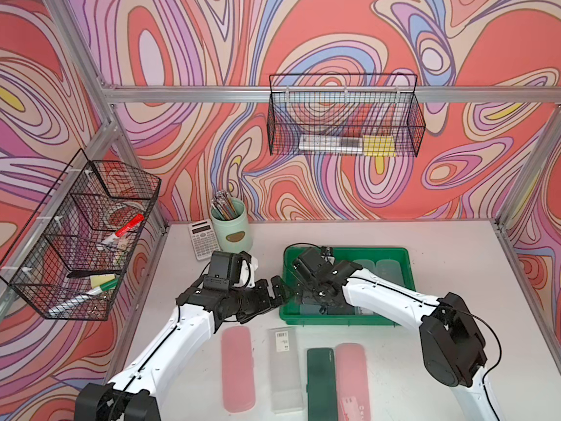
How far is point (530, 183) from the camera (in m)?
1.119
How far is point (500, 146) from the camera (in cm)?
105.7
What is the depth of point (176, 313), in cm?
56.9
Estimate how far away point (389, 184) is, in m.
1.164
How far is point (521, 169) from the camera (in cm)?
111.3
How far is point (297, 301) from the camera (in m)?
0.881
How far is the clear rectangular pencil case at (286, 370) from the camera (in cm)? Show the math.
Actual size ≈ 9.1 cm
Edges: (269, 371), (304, 369)
Size in the image = √((304 - 269)² + (371 - 369)²) = 35 px
Focal length ≈ 360 px
Depth = focal length × actual size / size in the image = 360 × 9.1 / 35 = 93.6 cm
